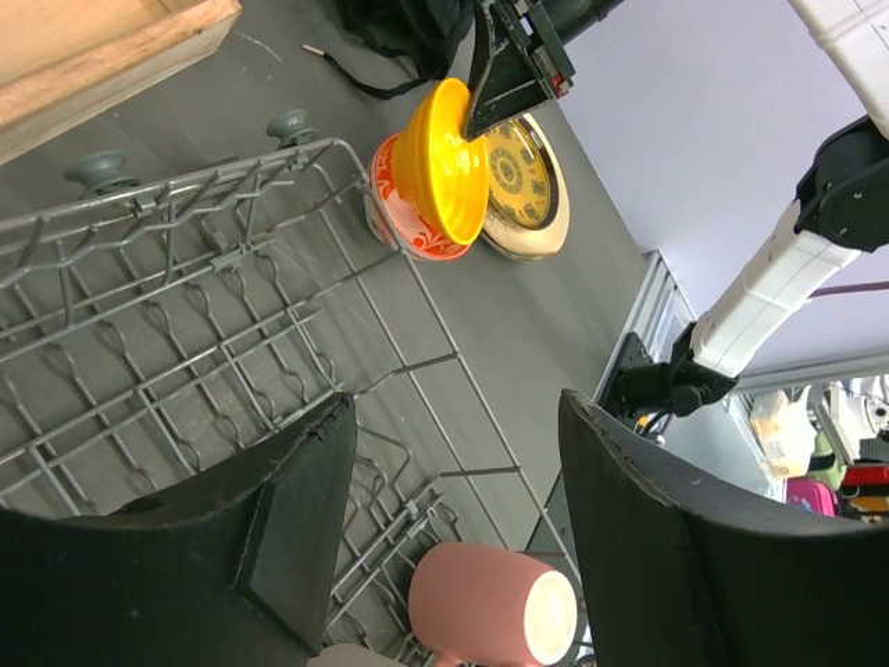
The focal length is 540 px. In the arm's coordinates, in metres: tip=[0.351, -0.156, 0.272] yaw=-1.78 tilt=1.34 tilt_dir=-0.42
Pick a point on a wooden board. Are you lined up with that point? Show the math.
Wooden board: at (75, 59)
Spot straight below the gripper: (179, 482)
Error right in the picture ≈ -0.110 m
Error up in the picture ≈ 0.210 m
Picture right, in the arm's axes = (cos(yaw), sin(yaw)) = (cos(-1.78), sin(-1.78)) = (-0.208, -0.978)
Picture up, in the arm's axes = (-sin(yaw), cos(yaw)) = (0.978, -0.208)
Move = error right × picture right + error up × picture up = -0.110 × (-0.208, -0.978) + 0.210 × (0.978, -0.208) = (0.228, 0.064) m
Target = tip + move = (0.351, -0.156) + (0.228, 0.064) = (0.579, -0.092) m
Distance to move = √(0.228² + 0.064²) = 0.237 m
Lined up (within 0.02 m)? 0.237 ≥ 0.02, so no
